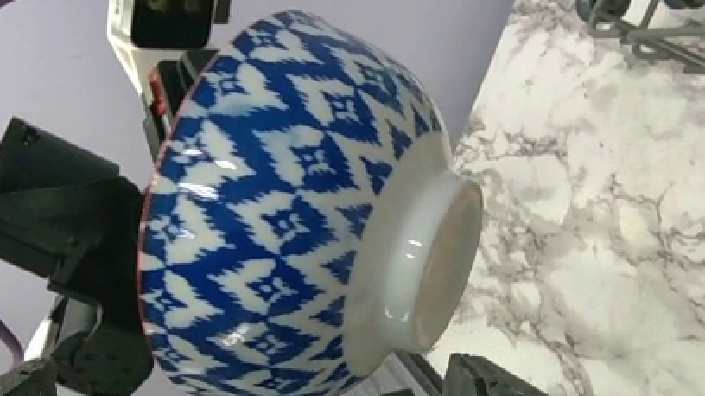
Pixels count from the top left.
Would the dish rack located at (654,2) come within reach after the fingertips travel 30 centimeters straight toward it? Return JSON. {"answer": false}
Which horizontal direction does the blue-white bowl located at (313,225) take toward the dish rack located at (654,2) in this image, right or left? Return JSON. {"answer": "right"}
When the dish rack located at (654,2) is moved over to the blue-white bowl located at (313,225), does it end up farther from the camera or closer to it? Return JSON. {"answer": "closer"}
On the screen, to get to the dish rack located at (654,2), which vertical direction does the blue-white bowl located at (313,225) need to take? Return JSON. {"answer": "up"}
